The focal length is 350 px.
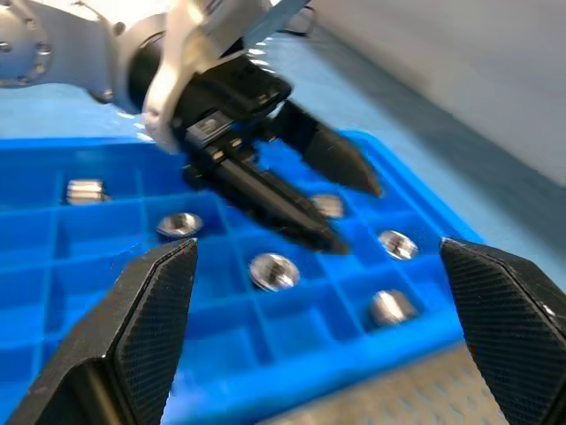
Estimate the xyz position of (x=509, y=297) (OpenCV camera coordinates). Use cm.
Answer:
(4.9, 1.8, 7.2)

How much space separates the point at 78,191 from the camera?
0.245 metres

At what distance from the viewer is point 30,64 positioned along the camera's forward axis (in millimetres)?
171

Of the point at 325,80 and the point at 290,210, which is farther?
the point at 325,80

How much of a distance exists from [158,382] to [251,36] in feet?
0.470

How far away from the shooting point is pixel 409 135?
1.721 feet

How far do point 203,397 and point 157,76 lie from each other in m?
0.139

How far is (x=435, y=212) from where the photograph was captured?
27.9 centimetres

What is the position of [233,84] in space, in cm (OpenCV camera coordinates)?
(-2.0, -6.0, 16.4)

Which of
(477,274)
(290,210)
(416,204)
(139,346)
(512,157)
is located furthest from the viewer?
(512,157)

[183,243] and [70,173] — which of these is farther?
[70,173]

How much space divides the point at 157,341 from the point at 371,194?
14.6 cm

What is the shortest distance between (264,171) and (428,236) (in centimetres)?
18.2

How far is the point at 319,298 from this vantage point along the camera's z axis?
0.232 metres

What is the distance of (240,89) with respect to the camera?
16.5 cm

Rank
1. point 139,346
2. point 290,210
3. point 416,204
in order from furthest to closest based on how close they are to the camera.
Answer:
point 416,204, point 290,210, point 139,346

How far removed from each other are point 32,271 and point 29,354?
4.8cm

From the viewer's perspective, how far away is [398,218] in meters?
0.291

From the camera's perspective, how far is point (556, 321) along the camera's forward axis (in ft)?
0.202

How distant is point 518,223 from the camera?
0.390m

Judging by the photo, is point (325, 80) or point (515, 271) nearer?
point (515, 271)

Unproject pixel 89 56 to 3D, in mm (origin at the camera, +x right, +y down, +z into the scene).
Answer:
(-95, -80, 176)

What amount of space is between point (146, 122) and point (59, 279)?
112 millimetres
